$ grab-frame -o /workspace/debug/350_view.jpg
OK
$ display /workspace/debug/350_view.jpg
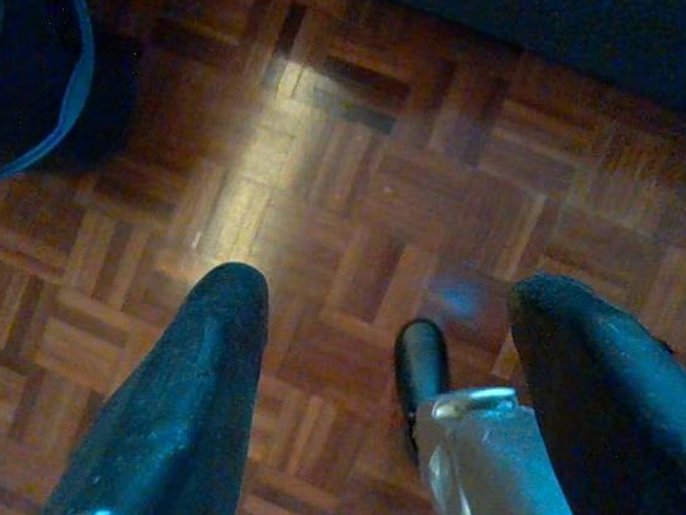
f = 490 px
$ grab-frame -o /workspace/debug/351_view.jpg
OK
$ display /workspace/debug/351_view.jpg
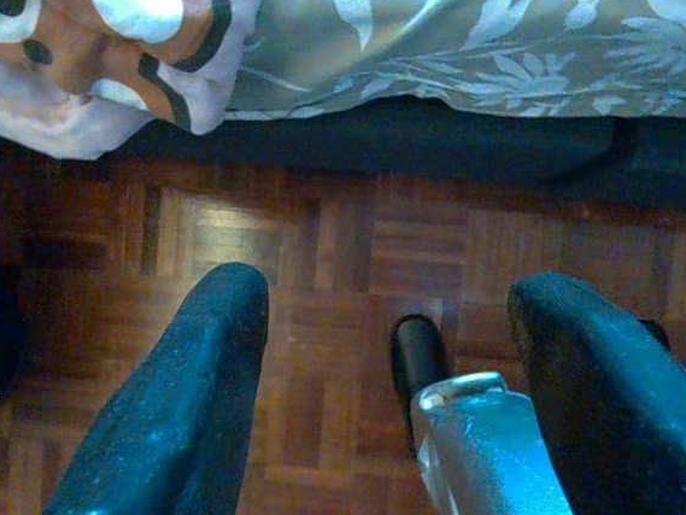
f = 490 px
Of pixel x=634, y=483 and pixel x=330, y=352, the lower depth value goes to pixel x=634, y=483.
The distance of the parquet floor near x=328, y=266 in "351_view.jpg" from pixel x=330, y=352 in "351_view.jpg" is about 11.8 cm.
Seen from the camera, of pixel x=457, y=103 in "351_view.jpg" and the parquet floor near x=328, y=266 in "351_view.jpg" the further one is the parquet floor near x=328, y=266 in "351_view.jpg".
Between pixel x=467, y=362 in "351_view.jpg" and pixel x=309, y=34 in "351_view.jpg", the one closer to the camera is pixel x=309, y=34 in "351_view.jpg".
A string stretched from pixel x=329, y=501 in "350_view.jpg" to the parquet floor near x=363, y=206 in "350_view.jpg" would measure 42.0 cm.
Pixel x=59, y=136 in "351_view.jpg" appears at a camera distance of 32.1 cm.
